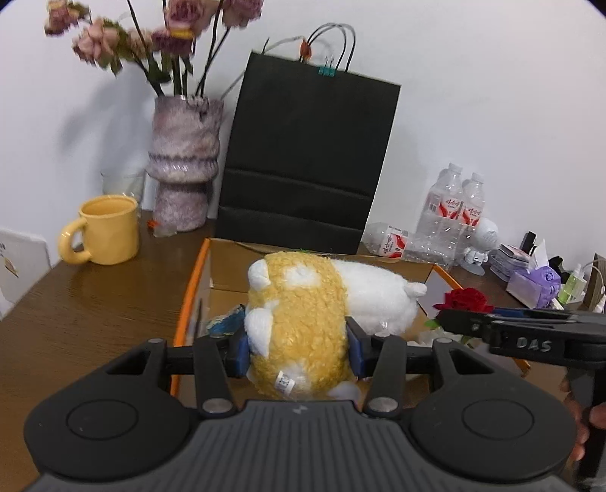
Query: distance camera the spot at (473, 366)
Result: Approximately 7.5 centimetres.
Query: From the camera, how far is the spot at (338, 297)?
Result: Approximately 15.1 centimetres.
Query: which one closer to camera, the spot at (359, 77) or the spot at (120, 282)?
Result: The spot at (120, 282).
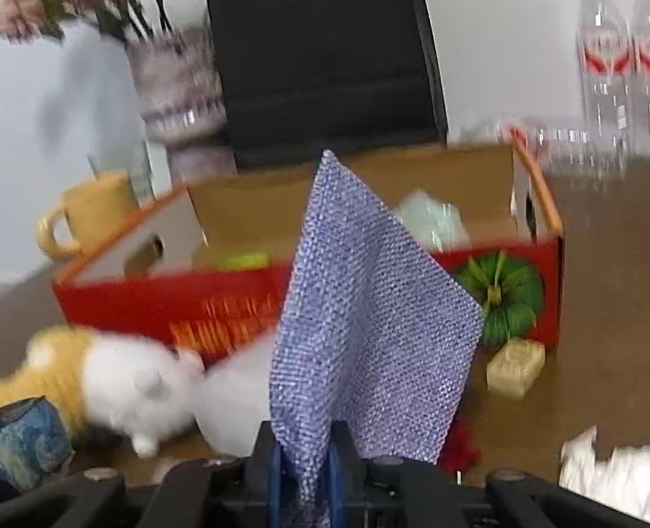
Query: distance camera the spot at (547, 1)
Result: Approximately 59.5 centimetres.
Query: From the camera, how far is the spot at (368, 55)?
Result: Approximately 59.1 centimetres.
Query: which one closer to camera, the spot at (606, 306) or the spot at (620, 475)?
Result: The spot at (620, 475).
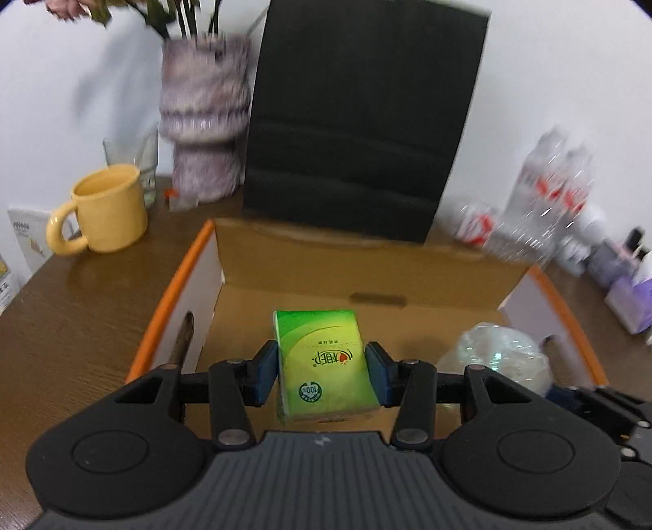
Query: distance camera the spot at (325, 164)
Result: Approximately 36.3 centimetres.
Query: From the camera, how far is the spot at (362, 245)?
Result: Approximately 26.8 centimetres.
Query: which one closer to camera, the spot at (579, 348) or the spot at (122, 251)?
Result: The spot at (579, 348).
